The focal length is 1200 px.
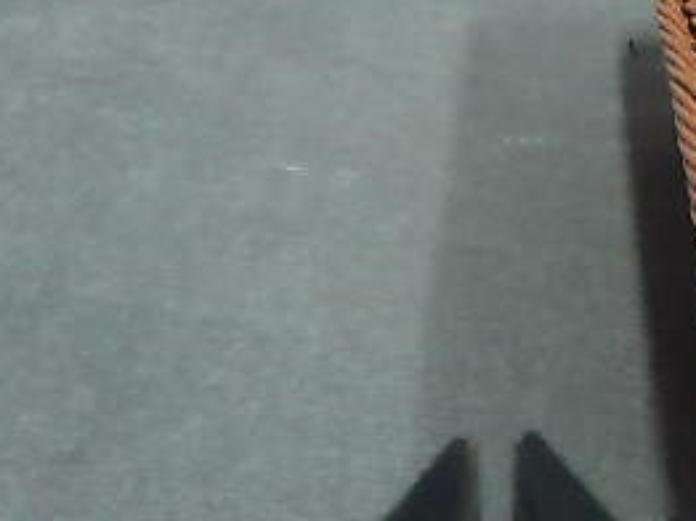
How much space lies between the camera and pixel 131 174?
1.184 feet

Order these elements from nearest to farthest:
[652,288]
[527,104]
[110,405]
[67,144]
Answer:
[110,405]
[652,288]
[67,144]
[527,104]

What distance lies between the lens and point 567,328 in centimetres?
32.1

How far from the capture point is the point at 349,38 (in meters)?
0.444

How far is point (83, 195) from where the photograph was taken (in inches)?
13.79

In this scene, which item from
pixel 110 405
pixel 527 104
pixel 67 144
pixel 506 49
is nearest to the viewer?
pixel 110 405

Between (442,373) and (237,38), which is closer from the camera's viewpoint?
(442,373)

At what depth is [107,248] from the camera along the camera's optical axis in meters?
0.332

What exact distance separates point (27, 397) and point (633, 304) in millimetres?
158

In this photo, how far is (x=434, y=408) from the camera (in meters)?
0.293

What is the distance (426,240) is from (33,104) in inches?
5.18

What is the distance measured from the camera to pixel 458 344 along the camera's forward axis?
0.312m

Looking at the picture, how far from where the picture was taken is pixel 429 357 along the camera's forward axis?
0.308 meters

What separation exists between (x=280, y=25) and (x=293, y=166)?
0.094 meters

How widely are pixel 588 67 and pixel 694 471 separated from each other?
204mm

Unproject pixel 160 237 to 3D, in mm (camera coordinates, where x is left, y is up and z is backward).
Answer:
(51, 6, -338)

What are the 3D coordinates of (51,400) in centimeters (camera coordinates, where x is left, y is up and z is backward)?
(6.6, -3.1, -28.6)

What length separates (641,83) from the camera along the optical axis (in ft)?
1.432

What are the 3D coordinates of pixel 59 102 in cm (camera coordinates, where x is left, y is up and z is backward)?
(8.9, 5.0, -38.8)

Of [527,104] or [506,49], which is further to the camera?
[506,49]

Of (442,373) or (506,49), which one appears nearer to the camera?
(442,373)

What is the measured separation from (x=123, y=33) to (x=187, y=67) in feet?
0.102

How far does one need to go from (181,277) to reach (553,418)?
10.4 centimetres
